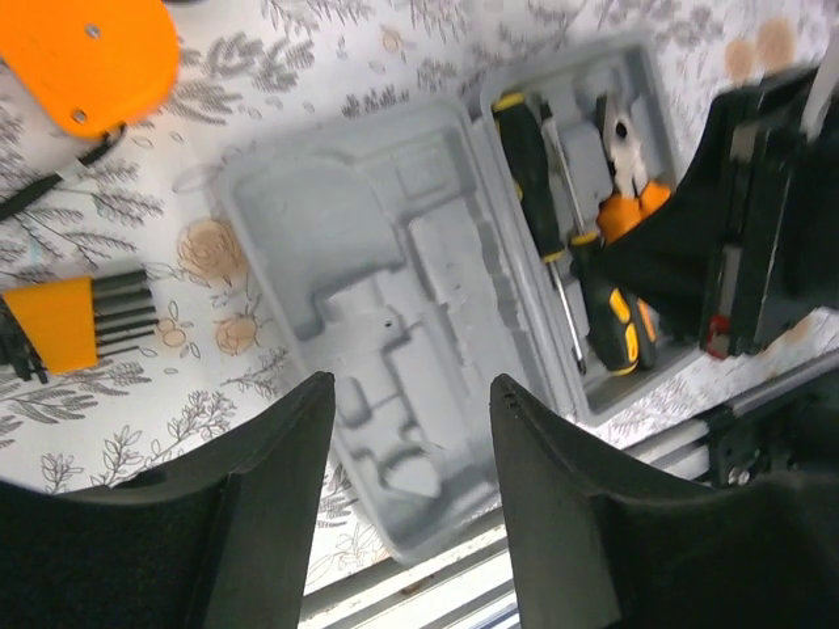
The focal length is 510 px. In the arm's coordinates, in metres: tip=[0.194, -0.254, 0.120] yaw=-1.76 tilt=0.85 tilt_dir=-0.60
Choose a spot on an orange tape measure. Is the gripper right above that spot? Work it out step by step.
Orange tape measure: at (92, 59)
Where the gripper would land: (318, 335)
Error right in the picture ≈ -0.085 m
Error up in the picture ≈ 0.108 m
Picture right, in the arm's axes = (cos(yaw), sin(yaw)) = (cos(-1.76), sin(-1.76)) = (-0.188, -0.982)
Picture up, in the arm's axes = (-sin(yaw), cos(yaw)) = (0.982, -0.188)
Move = error right · picture right + error up · picture up = -0.085 · (-0.188, -0.982) + 0.108 · (0.982, -0.188) = (0.122, 0.063) m
Goal = tip + move = (0.194, -0.254) + (0.122, 0.063) = (0.316, -0.191) m
Length of the move = √(0.122² + 0.063²) = 0.137 m
Lined up (within 0.02 m)? 0.137 ≥ 0.02, so no
